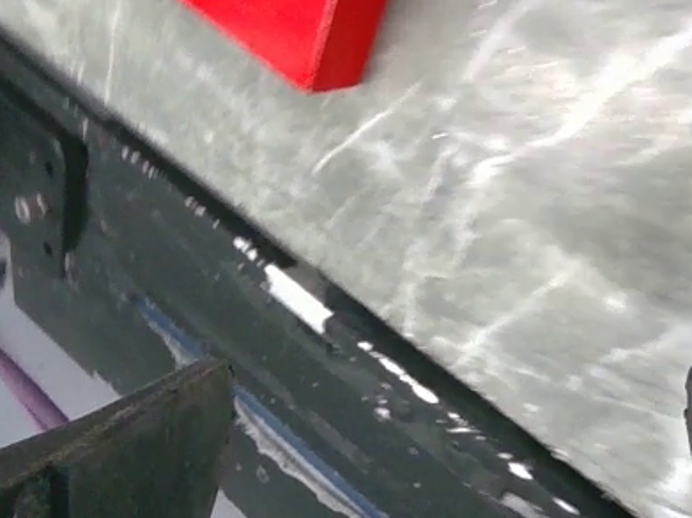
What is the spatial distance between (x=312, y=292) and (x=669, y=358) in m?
0.124

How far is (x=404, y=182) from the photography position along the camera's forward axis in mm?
218

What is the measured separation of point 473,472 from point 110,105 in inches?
7.56

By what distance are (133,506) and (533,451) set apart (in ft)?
0.434

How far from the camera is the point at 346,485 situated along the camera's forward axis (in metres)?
0.277

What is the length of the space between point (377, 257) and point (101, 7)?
0.143 metres

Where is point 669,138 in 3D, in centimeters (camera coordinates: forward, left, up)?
(16.0, -7.1, 2.7)

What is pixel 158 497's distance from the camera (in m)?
0.122

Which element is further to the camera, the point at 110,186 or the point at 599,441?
the point at 110,186

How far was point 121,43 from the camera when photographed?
0.292 meters

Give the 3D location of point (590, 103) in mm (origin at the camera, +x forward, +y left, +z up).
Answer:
(171, -56, 36)

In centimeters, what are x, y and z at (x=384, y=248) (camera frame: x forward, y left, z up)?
(23.1, -1.2, 0.3)

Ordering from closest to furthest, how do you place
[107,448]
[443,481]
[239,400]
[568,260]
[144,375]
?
[107,448], [568,260], [443,481], [239,400], [144,375]

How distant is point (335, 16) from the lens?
0.639 ft

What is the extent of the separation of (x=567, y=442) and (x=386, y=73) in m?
0.113

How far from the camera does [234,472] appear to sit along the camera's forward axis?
1.048 feet

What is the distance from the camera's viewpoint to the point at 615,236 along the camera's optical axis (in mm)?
176

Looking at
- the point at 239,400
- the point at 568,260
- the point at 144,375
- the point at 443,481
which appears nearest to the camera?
the point at 568,260

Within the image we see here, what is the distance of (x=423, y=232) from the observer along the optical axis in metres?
0.218

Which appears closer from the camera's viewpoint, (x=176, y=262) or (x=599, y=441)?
(x=599, y=441)

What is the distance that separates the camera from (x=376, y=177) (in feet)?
0.739

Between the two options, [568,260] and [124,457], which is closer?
[124,457]

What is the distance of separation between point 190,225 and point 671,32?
7.48 inches
